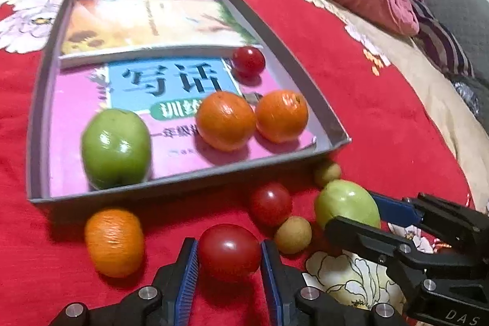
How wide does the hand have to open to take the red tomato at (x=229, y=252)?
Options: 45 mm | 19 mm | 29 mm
29 mm

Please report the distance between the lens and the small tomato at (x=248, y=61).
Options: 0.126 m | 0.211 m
0.211 m

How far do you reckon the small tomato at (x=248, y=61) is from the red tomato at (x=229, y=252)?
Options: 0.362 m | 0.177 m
0.177 m

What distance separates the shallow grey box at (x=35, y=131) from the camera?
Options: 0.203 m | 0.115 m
0.115 m

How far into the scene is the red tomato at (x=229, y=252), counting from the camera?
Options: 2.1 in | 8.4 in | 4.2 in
4.2 in

